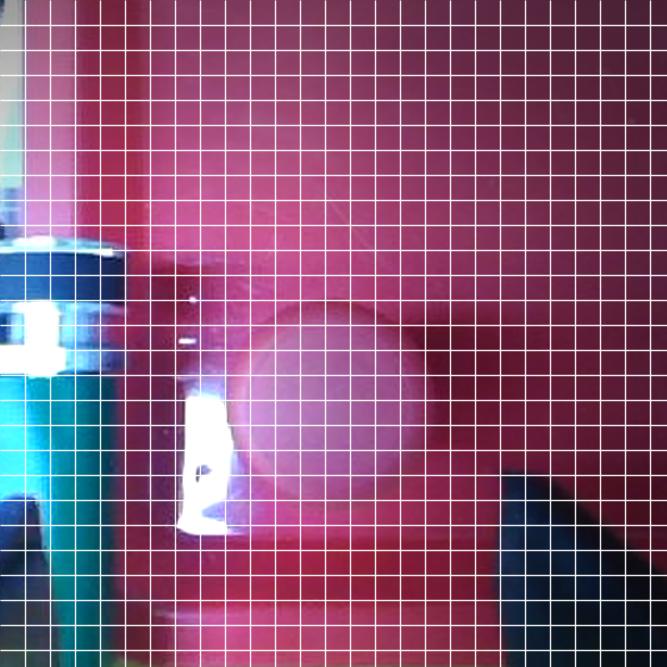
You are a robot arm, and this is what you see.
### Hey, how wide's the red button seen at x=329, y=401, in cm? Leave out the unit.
3.6

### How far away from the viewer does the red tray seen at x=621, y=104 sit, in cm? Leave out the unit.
27.3

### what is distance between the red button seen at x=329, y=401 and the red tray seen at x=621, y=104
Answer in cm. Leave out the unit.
12.9

